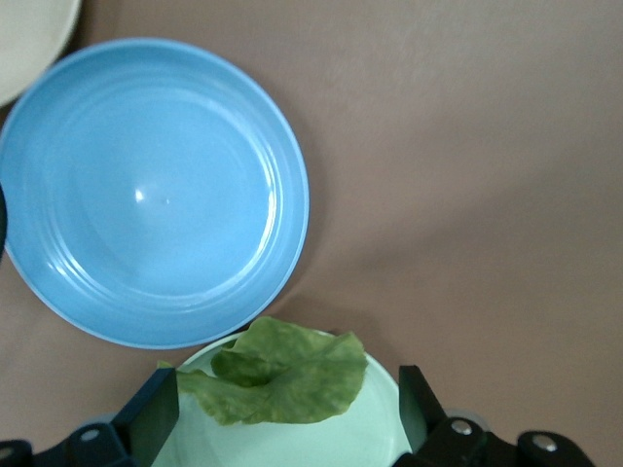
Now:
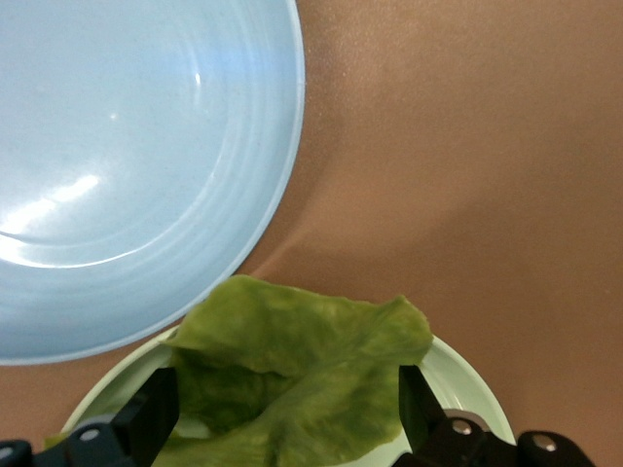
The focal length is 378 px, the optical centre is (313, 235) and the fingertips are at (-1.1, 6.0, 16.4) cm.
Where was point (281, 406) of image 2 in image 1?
[280, 381]
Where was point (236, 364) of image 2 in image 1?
[257, 357]
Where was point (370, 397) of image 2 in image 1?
[331, 386]
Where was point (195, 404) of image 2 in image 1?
[231, 375]
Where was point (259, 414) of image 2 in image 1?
[267, 383]
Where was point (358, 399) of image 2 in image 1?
[324, 386]
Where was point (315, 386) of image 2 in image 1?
[300, 373]
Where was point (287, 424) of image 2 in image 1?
[282, 393]
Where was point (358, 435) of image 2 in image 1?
[322, 407]
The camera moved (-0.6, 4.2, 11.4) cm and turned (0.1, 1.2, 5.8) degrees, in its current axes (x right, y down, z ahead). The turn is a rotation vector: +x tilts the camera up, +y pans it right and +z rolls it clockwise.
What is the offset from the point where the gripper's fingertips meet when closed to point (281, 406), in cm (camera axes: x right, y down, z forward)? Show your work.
Same point in image 1: (280, 381)
Lens distortion: small, but the parallax is too slight for a reliable depth
Depth by eye ≈ 15.2 cm
Right of the camera = (x - centre x) × depth / focal length = (281 - 313) × 15.2 / 378 = -1.3 cm
Down from the camera = (y - centre y) × depth / focal length = (406 - 235) × 15.2 / 378 = 6.9 cm
From the fingertips = (right, down, depth) - fingertips = (-1.3, 6.9, 15.2) - (-1.1, 6.0, 16.4) = (-0.2, 0.9, -1.2) cm
If I closed now, would that point be between the fingertips? yes
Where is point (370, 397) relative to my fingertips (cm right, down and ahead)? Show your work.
Same point in image 1: (331, 386)
Lens distortion: small
Corrected for the turn = (331, 386) rotated by (-0.1, -1.2, -5.8) degrees = (338, 384)
Shift in x = 338 - 370 = -32 px
Pixels from centre = 338 - 313 = 25 px
Depth = (focal length × move right - pixels from centre × move ahead) / shift = (378 × (-0.6) - 25 × 11.4) / (-32) = (-226.8 - 285) / (-32) = -511.8 / (-32) = 16.0 cm
Right of the camera = (x - centre x) × depth / focal length = (370 - 313) × 16.0 / 378 = 2.4 cm
Down from the camera = (y - centre y) × depth / focal length = (397 - 235) × 16.0 / 378 = 6.9 cm
From the fingertips = (right, down, depth) - fingertips = (2.4, 6.9, 16.0) - (-1.1, 6.0, 16.4) = (3.5, 0.9, -0.4) cm
If I closed now, would that point be between the fingertips? maybe
